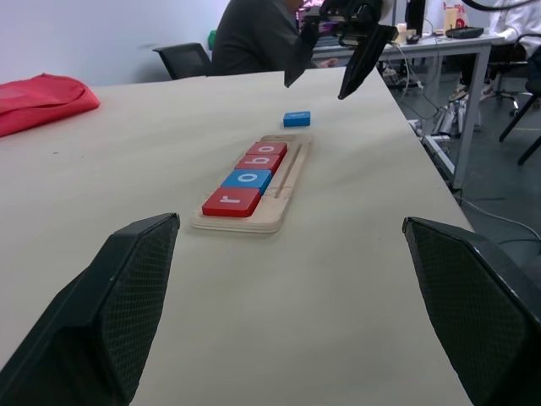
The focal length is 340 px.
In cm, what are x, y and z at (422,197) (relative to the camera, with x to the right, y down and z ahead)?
(10.2, -0.5, 22.0)

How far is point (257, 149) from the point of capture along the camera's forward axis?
0.980 ft

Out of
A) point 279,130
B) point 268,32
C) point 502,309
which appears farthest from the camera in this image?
point 268,32

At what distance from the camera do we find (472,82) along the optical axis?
137.1 cm

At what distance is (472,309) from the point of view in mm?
69

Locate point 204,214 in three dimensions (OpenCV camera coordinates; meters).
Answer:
(-0.043, 0.006, 0.216)

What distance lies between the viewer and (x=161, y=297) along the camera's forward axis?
8.8cm

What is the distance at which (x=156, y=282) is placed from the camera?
0.082 metres

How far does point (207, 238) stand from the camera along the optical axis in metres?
0.202

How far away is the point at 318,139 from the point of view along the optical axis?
1.095 feet

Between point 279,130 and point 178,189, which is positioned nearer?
point 178,189

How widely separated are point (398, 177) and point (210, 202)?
0.462ft

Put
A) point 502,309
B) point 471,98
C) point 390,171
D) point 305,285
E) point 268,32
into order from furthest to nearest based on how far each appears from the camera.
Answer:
point 471,98, point 268,32, point 390,171, point 305,285, point 502,309

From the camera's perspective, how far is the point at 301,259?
0.577ft

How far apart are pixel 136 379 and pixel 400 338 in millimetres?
94

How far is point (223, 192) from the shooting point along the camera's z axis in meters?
0.227

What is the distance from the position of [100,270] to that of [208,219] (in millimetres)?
146

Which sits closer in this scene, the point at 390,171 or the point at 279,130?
the point at 390,171

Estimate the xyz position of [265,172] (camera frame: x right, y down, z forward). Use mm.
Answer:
(-3, -25, 249)

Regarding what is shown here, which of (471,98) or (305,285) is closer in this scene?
(305,285)

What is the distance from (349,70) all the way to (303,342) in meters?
0.287

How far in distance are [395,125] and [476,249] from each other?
0.988ft

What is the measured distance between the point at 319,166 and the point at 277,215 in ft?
0.306
